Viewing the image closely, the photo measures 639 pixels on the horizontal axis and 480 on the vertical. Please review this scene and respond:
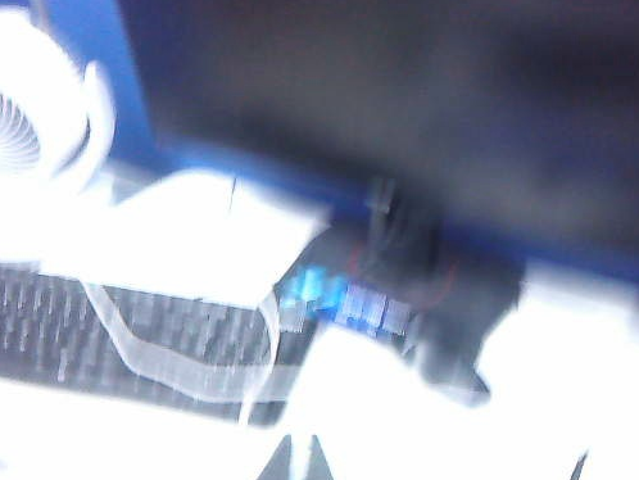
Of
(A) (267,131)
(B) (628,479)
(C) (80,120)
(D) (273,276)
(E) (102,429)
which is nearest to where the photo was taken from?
(B) (628,479)

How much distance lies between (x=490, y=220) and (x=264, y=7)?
0.28 metres

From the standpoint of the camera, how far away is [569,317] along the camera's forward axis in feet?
1.98

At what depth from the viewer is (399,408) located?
1.711 ft

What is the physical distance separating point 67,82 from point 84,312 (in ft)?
1.13

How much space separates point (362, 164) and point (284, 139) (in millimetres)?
92

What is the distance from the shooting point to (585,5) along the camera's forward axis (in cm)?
37.1

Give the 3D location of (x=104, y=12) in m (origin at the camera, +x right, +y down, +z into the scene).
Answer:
(-0.284, -0.302, 0.784)

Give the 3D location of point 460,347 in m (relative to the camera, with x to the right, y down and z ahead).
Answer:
(0.133, 0.102, 0.551)

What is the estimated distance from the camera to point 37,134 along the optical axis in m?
0.80

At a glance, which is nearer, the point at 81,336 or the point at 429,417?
the point at 429,417

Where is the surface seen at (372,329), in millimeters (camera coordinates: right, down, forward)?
(55, 91, 597)

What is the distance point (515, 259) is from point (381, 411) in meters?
0.27

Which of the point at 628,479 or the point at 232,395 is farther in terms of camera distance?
the point at 232,395

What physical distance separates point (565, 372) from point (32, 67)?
0.72 meters

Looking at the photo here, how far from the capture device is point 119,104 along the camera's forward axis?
891 millimetres

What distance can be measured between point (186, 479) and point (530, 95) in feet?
1.32

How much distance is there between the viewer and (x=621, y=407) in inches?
19.97

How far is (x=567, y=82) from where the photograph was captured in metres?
0.41

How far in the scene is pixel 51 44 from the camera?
0.78 metres

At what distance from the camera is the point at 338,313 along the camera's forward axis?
61.8cm

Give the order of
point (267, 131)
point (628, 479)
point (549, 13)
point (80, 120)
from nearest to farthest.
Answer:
1. point (549, 13)
2. point (628, 479)
3. point (267, 131)
4. point (80, 120)

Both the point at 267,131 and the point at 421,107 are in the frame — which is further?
the point at 267,131
